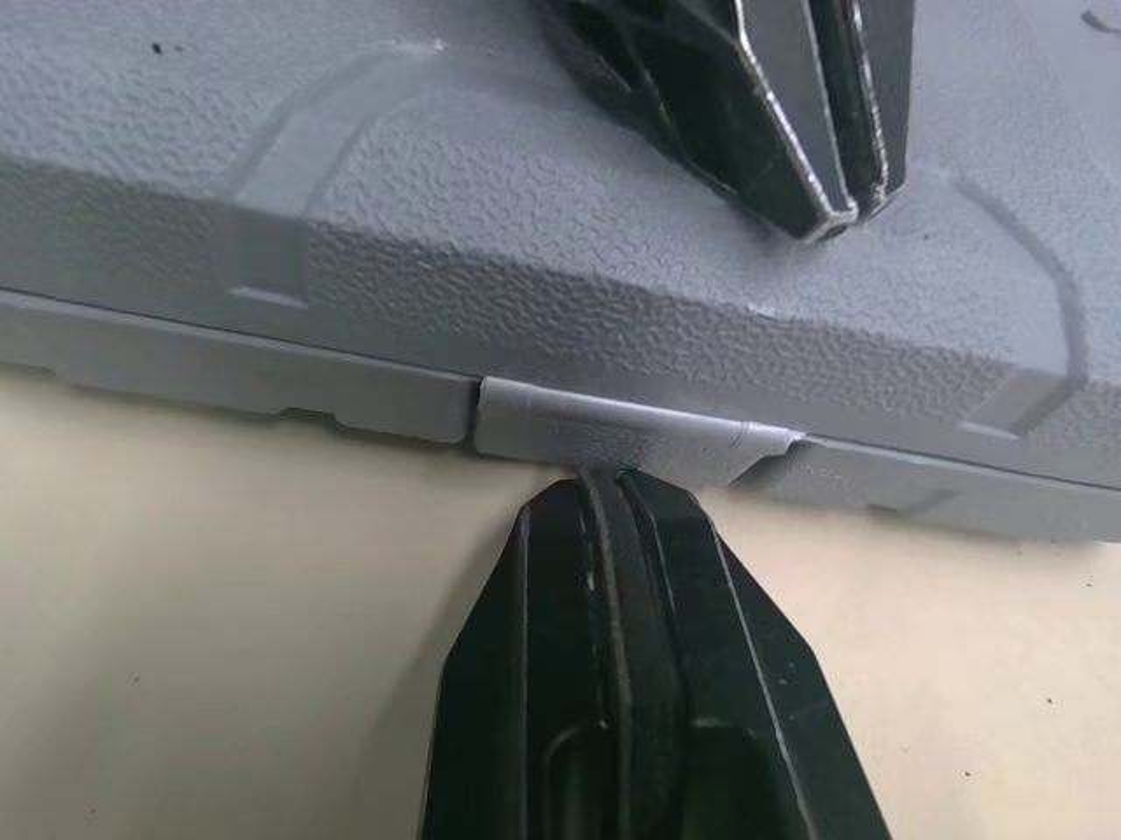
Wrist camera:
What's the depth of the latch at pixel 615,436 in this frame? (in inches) 3
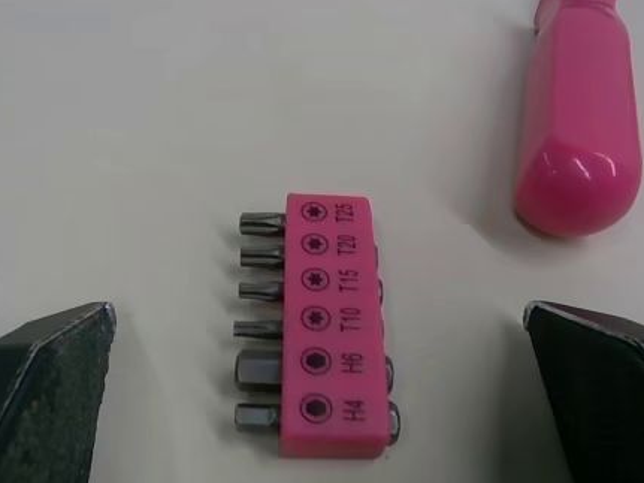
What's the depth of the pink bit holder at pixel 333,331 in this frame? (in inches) 4
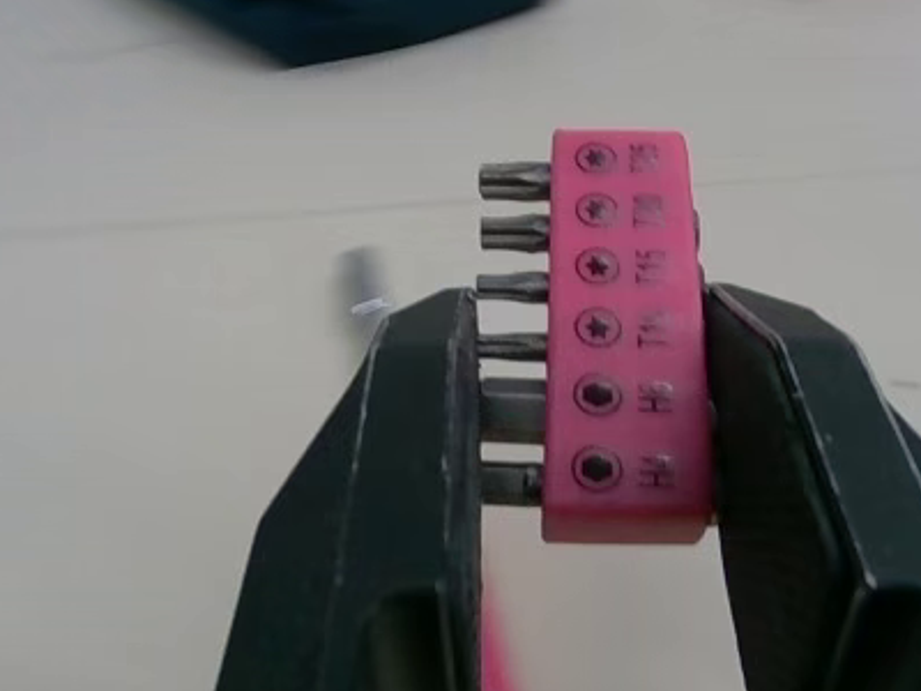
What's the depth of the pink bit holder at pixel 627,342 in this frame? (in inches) 3
